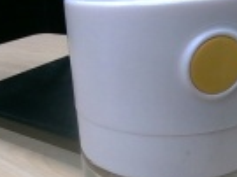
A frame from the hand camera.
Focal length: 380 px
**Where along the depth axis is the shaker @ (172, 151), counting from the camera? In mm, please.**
104 mm

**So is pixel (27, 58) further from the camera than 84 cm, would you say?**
no

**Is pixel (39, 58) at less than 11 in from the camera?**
no

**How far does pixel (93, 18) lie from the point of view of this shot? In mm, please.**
99 mm

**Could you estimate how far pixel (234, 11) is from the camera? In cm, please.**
9.4 cm

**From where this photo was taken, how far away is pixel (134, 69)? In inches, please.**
3.8 in

